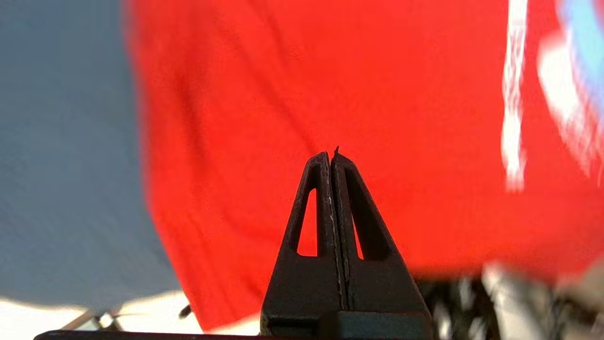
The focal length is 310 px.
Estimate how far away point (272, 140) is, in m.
0.192
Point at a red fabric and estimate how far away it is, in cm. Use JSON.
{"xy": [280, 79], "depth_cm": 18.4}
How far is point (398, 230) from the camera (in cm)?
22.0
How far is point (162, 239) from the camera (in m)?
0.200
